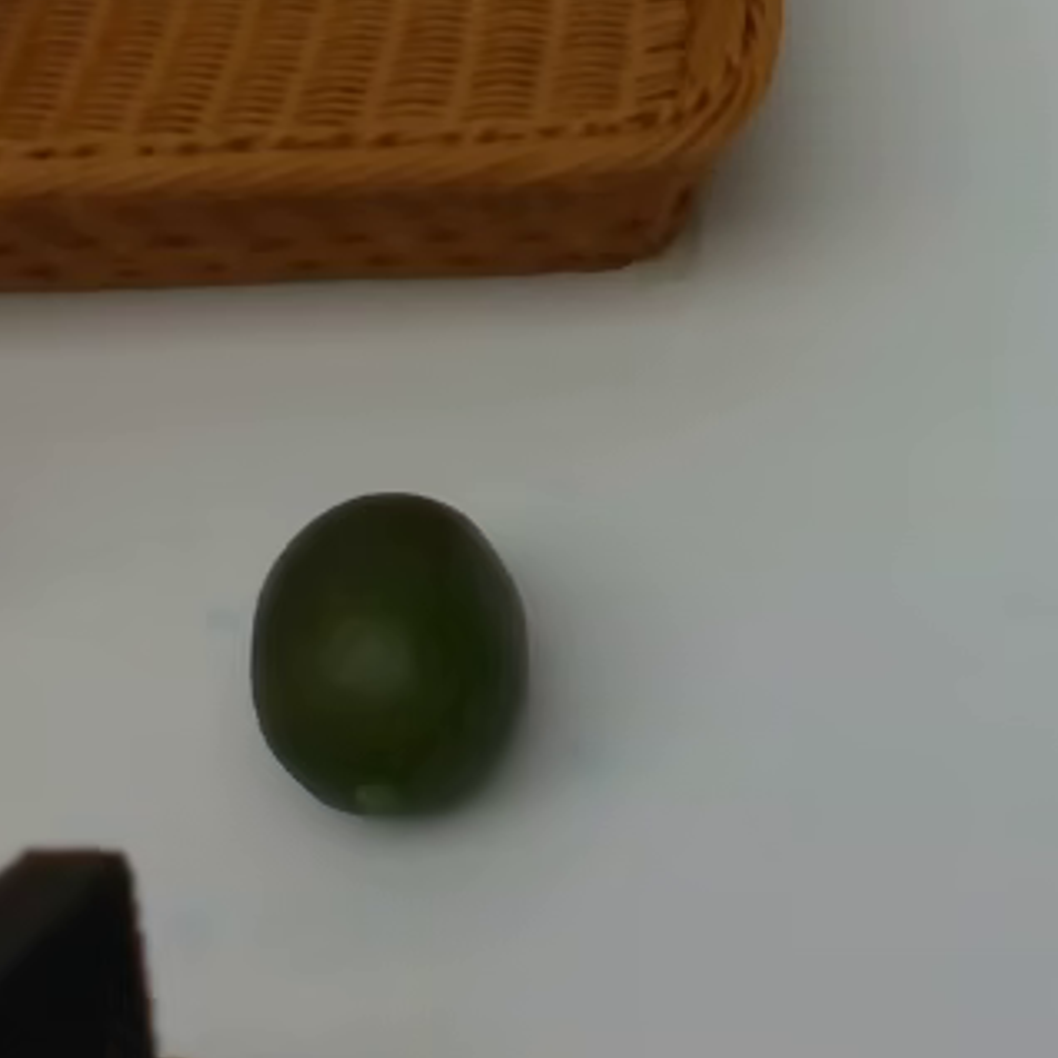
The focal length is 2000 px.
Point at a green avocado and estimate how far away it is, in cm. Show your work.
Position in the image: (387, 650)
Opposite edges: (389, 494), (389, 816)
Apparent span = 816 - 494 = 322 px
True span: about 7.1 cm
Depth = focal length * true span / apparent span = 2000 * 7.1 / 322 = 44.1 cm
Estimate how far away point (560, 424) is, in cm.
51.4
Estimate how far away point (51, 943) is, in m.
0.106
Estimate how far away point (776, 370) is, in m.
0.520
